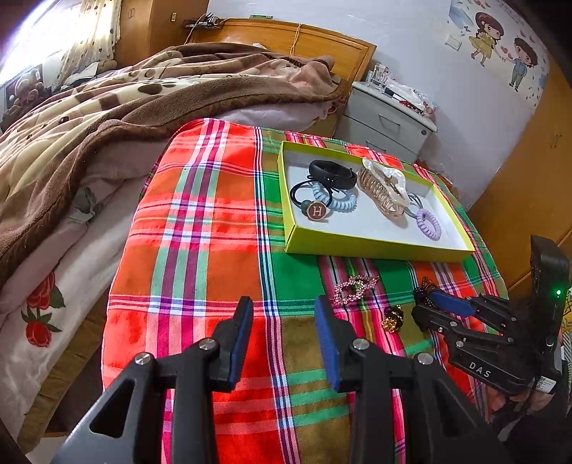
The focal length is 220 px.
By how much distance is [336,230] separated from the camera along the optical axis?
0.723 feet

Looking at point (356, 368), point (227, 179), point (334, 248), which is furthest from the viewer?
point (227, 179)

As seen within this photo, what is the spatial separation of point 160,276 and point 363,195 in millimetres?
251

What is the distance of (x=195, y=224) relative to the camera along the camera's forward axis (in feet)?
0.60

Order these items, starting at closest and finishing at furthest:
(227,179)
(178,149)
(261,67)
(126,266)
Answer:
(126,266)
(227,179)
(178,149)
(261,67)

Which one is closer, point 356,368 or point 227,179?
point 356,368

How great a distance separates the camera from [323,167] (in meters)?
0.26

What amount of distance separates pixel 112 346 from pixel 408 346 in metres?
0.24

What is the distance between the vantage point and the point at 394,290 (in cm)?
19.4

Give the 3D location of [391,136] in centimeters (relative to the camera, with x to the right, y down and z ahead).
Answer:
(46.4, -46.7, 77.1)

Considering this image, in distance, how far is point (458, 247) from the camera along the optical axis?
258mm

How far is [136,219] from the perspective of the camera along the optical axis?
17.6 centimetres

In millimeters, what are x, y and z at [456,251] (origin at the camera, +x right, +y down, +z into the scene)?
(220, 8, 215)

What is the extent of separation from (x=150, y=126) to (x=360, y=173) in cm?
37.0

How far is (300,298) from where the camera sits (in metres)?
0.17

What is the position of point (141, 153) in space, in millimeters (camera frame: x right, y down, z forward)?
(-247, -161, 302)

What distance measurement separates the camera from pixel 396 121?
0.72 m

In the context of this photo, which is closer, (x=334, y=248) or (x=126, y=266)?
(x=126, y=266)

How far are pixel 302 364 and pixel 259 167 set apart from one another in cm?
21.9

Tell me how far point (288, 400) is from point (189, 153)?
282 millimetres

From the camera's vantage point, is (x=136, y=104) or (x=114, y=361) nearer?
(x=114, y=361)

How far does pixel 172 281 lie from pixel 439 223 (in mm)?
374

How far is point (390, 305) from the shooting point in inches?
7.23
